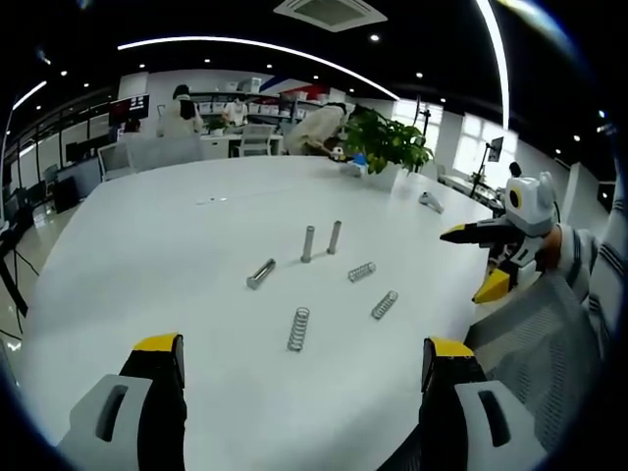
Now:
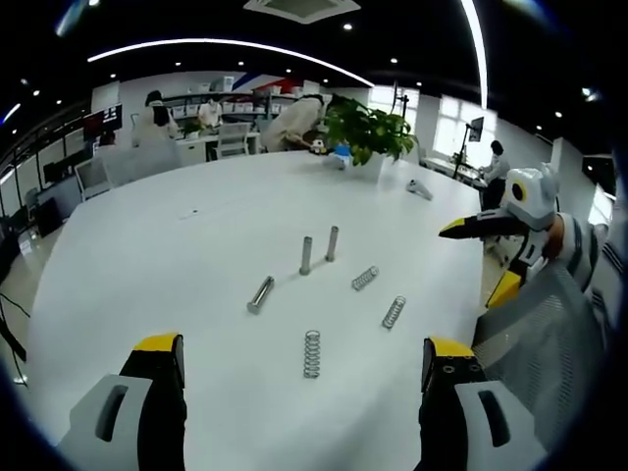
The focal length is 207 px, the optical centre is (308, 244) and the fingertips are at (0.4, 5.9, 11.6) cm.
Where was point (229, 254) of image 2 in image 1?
[237, 238]
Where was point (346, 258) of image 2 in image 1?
[347, 253]
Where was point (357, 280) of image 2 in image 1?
[354, 272]
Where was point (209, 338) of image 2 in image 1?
[207, 310]
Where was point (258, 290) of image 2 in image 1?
[259, 269]
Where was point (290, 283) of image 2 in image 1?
[290, 268]
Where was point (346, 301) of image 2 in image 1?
[341, 290]
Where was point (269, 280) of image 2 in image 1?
[271, 262]
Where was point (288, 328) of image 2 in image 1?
[282, 304]
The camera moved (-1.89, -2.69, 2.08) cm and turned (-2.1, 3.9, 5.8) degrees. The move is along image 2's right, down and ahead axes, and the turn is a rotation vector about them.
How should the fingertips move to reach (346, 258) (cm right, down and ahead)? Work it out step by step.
Same point in image 1: (347, 253)
Lens distortion: small
Corrected for the turn = (347, 253) rotated by (2.1, -3.9, -5.8) degrees = (333, 242)
Disparity in y = 242 - 258 = -16 px
Pixels from centre = 242 - 244 = -2 px
Depth = (focal length · move down - pixels from centre · move ahead) / disparity = (207 · (-2.69) - (-2) · 2.08) / (-16) = (-556.83 - (-4.16)) / (-16) = -552.67 / (-16) = 34.5 cm
Right of the camera ≈ 6.5 cm
Down from the camera ≈ 2.4 cm
Offset = (right, down, depth) - fingertips = (6.5, 2.4, 34.5) - (0.4, 5.9, 11.6) = (6.1, -3.5, 22.9) cm
Would the fingertips close on that exact spot? no
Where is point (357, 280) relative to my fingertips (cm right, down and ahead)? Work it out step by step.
Same point in image 1: (354, 272)
Lens distortion: small
Corrected for the turn = (354, 272) rotated by (2.1, -3.9, -5.8) degrees = (341, 260)
Disparity in y = 260 - 280 = -20 px
Pixels from centre = 260 - 244 = 16 px
Depth = (focal length · move down - pixels from centre · move ahead) / disparity = (207 · (-2.69) - 16 · 2.08) / (-20) = (-556.83 - 33.28) / (-20) = -590.11 / (-20) = 29.5 cm
Right of the camera ≈ 7.2 cm
Down from the camera ≈ 5.3 cm
Offset = (right, down, depth) - fingertips = (7.2, 5.3, 29.5) - (0.4, 5.9, 11.6) = (6.8, -0.6, 17.9) cm
Would the fingertips close on that exact spot? no
